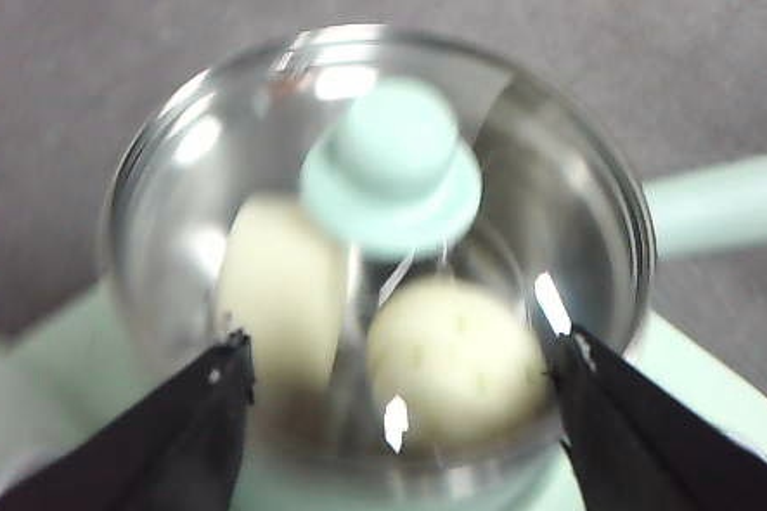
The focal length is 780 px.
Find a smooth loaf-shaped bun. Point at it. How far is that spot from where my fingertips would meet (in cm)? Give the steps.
Where the fingertips would meet: at (405, 324), depth: about 13.3 cm
Smooth loaf-shaped bun: at (452, 350), depth: about 23.2 cm
Ahead = object depth - fingertip depth = 23.2 - 13.3 = 9.9 cm
Right of the fingertips: about 1.4 cm
Down from the fingertips: about 2.8 cm
Straight-line distance = sqrt(ahead^2 + right^2 + down^2) = sqrt(9.9^2 + 1.4^2 + 2.8^2) = 10.4 cm
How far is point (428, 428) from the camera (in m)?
0.22
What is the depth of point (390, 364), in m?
0.23
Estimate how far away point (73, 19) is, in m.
0.47
